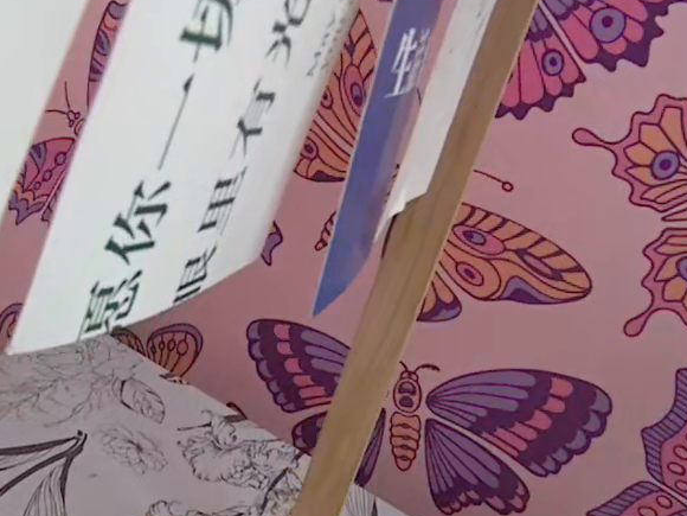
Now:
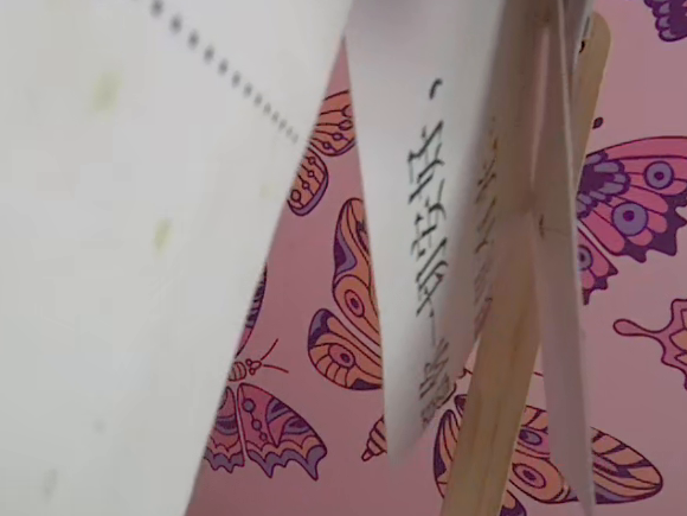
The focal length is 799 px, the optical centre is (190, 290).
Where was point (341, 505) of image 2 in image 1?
[291, 291]
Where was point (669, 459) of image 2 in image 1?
[601, 266]
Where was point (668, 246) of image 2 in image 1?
[640, 56]
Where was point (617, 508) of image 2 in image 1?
[546, 309]
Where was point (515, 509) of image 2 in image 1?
[452, 304]
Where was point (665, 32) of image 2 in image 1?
out of view
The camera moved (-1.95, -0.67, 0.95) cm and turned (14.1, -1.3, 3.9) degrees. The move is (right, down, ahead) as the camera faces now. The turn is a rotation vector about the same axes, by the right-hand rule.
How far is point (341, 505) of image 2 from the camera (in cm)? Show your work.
In image 1: (291, 291)
Lens distortion: small, but non-square pixels can throw off triangulation
Depth ≈ 76.0 cm
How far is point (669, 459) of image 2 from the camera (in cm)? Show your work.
In image 1: (601, 266)
Lens distortion: small, but non-square pixels can throw off triangulation
Depth ≈ 62.2 cm
